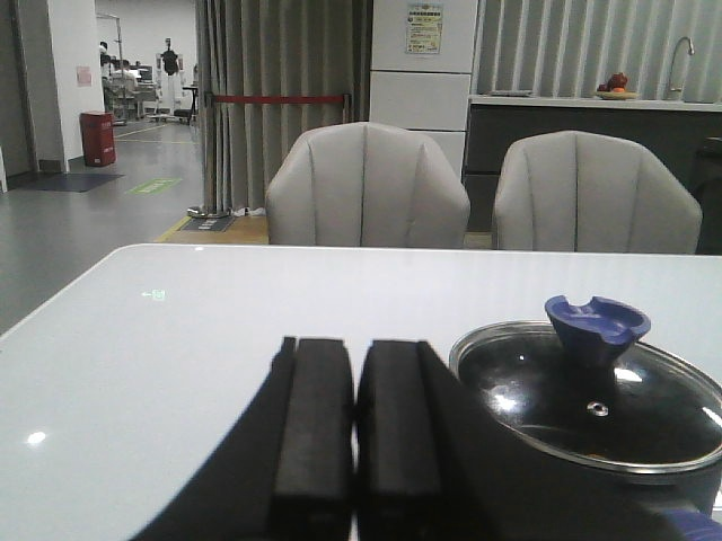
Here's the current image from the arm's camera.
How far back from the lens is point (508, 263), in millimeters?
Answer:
Around 878 millimeters
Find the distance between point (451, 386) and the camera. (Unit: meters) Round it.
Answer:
Around 0.09 meters
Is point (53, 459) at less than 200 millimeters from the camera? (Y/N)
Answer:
N
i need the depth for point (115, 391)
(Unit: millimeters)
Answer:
Around 486 millimeters
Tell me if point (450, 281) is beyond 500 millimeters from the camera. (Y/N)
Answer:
Y
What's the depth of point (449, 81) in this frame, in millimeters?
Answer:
Around 3086 millimeters
